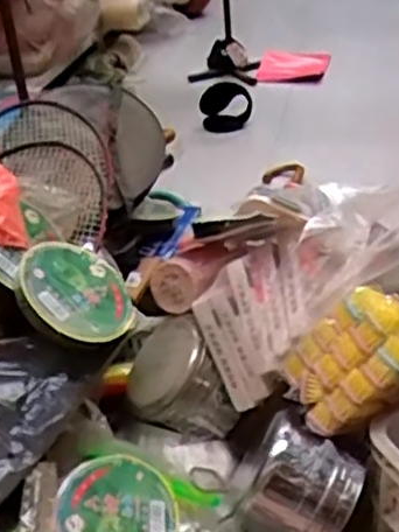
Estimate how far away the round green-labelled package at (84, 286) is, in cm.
85.0
